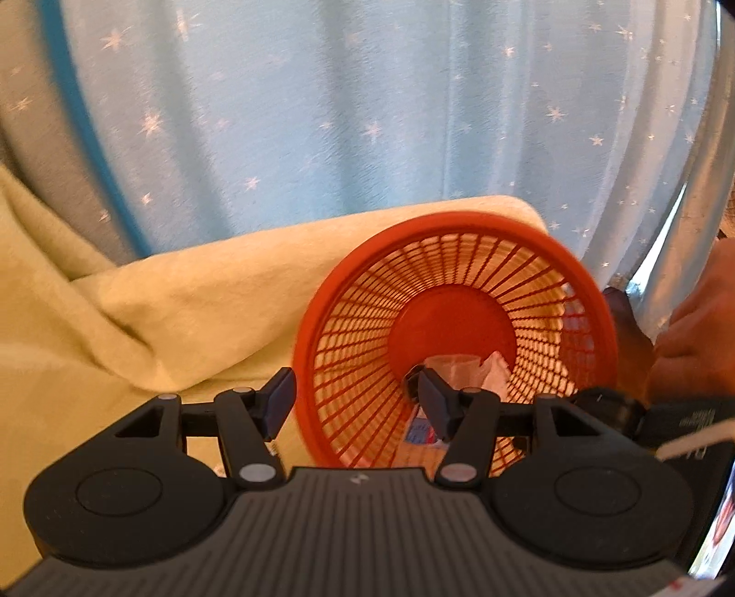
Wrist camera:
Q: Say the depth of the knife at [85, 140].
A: I can't tell, because I don't see any knife.
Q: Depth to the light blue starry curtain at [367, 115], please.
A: About 363 mm.
